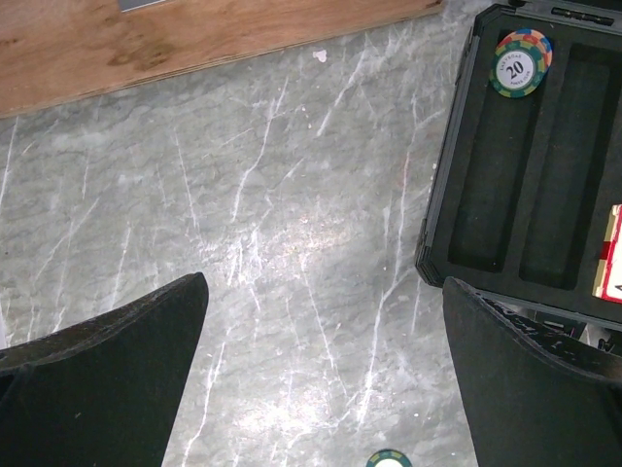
[request] I want the one farther from the camera, the spot at 293,333 or the spot at 105,443.
[reply] The spot at 293,333
[request] Can you tell if the spot at 549,444 is more than 3 cm away from the camera?
[reply] Yes
[request] Quick one: depth of the spot at 150,449 (cm)? Roughly is fine.
[reply] 11 cm
[request] I want to know how far the spot at 124,202 is from the camera. Give it in cm. Roughly is fine.
[reply] 38 cm
[request] How far from the camera would you say the spot at 239,303 is (cm)? Roughly is fine.
[reply] 37 cm
